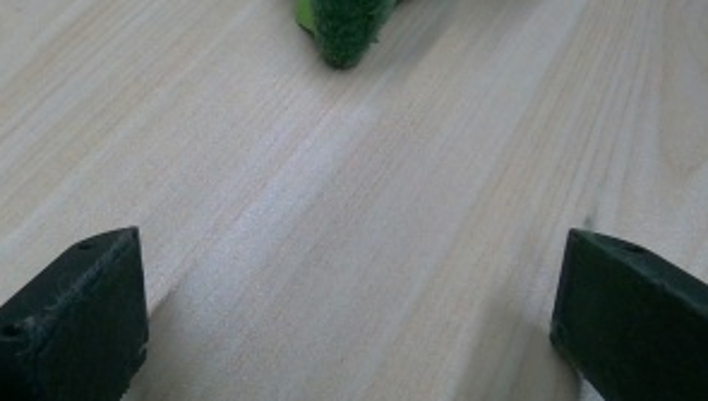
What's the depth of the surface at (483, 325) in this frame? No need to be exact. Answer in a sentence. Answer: The z-distance from the camera to the surface at (483, 325) is 11 centimetres.
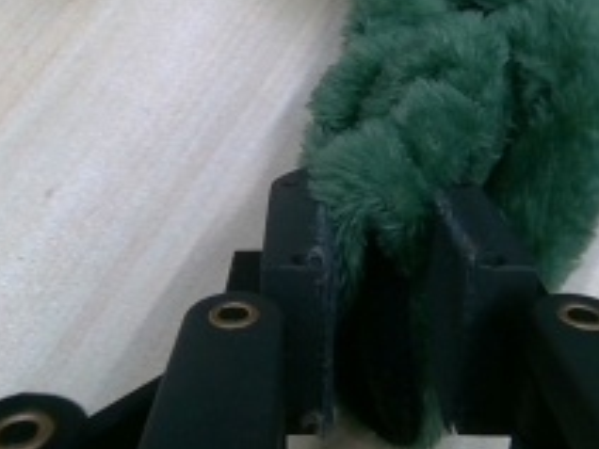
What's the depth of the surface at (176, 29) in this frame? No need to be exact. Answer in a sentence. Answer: The z-distance from the camera to the surface at (176, 29) is 13 centimetres.
